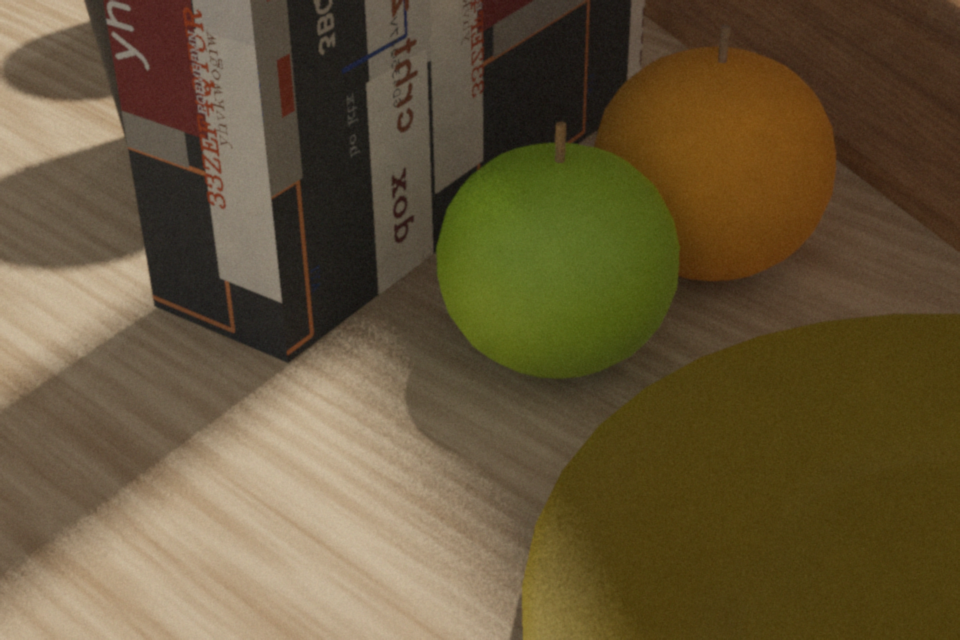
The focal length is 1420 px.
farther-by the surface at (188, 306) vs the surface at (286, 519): 2.5 in.
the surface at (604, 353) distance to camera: 14.0 in.
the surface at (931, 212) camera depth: 17.3 in.
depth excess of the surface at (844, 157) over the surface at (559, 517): 6.4 in.
